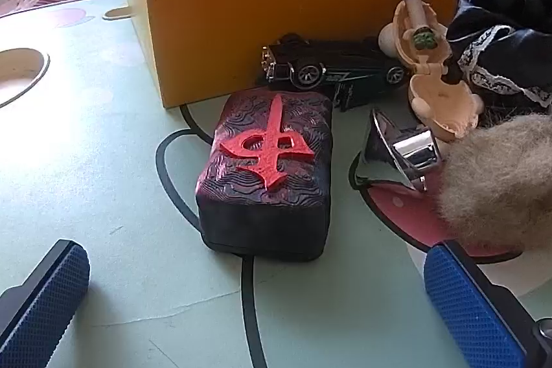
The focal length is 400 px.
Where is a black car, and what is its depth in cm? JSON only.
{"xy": [335, 70], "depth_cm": 16.4}
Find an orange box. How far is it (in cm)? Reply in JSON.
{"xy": [289, 8], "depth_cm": 17.3}
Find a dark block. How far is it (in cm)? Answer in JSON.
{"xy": [267, 177], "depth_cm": 10.8}
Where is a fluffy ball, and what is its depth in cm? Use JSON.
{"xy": [510, 190], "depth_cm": 9.9}
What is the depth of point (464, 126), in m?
0.13
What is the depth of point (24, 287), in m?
0.08
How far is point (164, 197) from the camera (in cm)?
13.9
